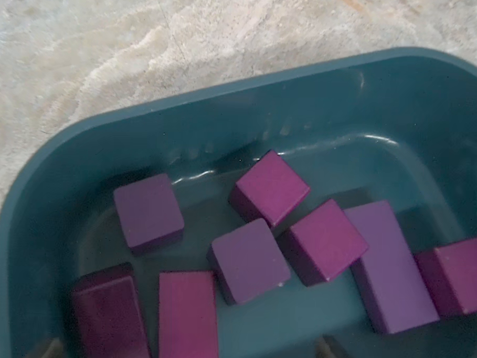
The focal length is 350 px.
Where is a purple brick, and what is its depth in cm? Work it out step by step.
Pixel: (388, 276)
Opposite edges: (356, 280), (412, 256)
Apparent size = √((412 − 356)² + (280 − 256)²) = 61 px
Real size ≈ 3.1 cm
Distance from the camera = focal length × real size ÷ apparent size = 350 × 3.1 ÷ 61 = 17.8 cm
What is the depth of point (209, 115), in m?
0.174
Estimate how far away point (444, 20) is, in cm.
27.5
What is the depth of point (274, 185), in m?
0.184
